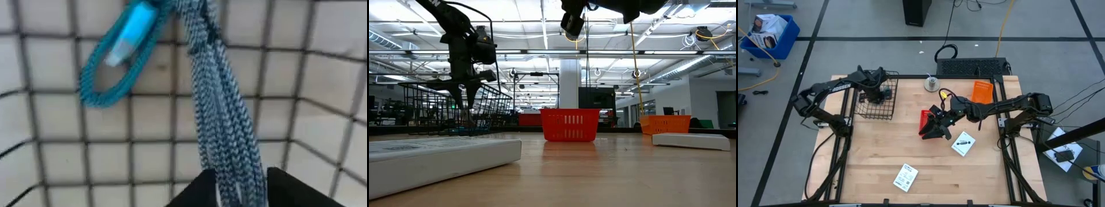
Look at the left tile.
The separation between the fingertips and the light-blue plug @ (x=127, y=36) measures 80 mm.
